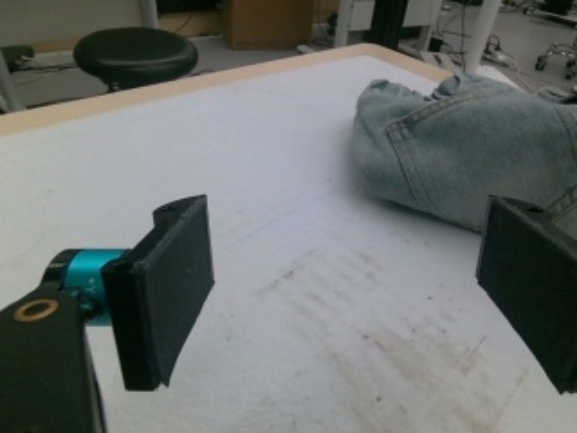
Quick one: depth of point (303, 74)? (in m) About 0.463 meters.
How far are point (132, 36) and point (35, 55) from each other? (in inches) About 51.7 inches.
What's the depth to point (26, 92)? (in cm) About 177.0 centimeters.
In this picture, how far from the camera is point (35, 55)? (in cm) About 207.0 centimeters.
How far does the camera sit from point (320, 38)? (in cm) About 271.7 centimeters.
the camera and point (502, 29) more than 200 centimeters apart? Yes.
